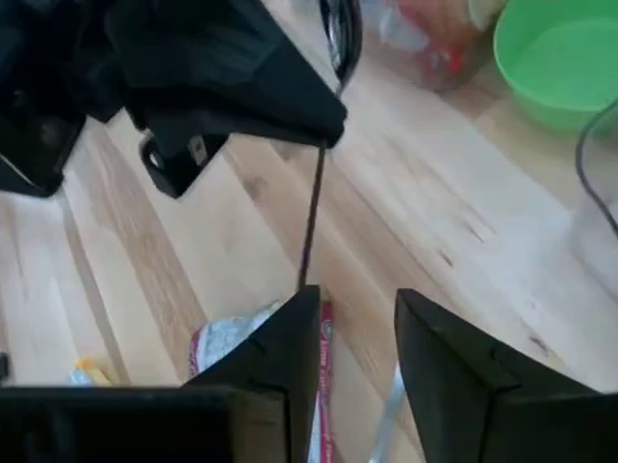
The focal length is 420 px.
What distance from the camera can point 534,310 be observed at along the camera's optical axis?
0.260 metres

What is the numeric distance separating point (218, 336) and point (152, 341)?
0.097 meters

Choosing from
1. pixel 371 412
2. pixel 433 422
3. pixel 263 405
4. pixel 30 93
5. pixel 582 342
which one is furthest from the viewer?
pixel 371 412

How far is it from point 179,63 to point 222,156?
0.879 ft

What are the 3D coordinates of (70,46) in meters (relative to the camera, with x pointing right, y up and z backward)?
(-0.085, 0.066, -0.151)

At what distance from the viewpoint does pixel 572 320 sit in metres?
0.250

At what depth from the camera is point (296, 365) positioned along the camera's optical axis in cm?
6.8

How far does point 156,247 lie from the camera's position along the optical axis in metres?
0.404

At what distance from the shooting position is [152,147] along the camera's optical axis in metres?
0.212

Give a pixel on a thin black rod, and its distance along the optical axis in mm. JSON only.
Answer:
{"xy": [312, 221], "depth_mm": 342}

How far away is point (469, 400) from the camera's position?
0.206 feet

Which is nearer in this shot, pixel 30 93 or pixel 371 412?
pixel 30 93

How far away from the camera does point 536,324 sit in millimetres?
257

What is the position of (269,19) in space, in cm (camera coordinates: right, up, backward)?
(-1.4, 7.8, -15.4)

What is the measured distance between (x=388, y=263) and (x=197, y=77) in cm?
20.2

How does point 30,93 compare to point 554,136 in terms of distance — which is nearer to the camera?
point 30,93

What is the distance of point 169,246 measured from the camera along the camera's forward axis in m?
0.398
